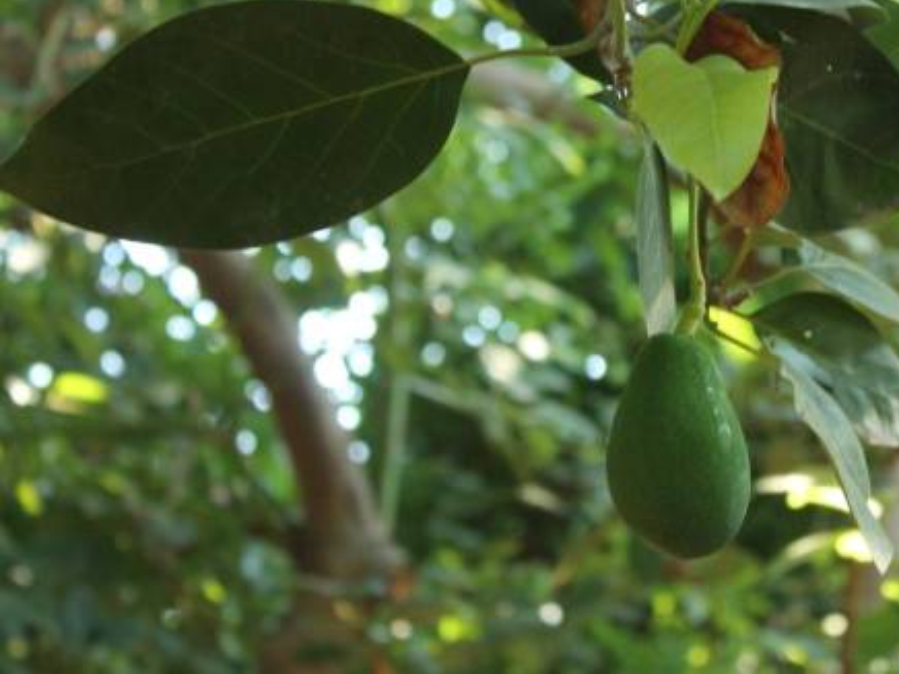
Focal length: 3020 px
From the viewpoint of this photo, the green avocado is 1.12 metres away.
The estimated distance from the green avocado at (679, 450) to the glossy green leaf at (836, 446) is 0.06 metres.
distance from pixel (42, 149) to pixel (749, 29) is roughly 0.27 metres
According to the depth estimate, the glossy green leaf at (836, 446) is 1.12 metres from the camera.
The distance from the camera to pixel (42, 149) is 1.12 metres.
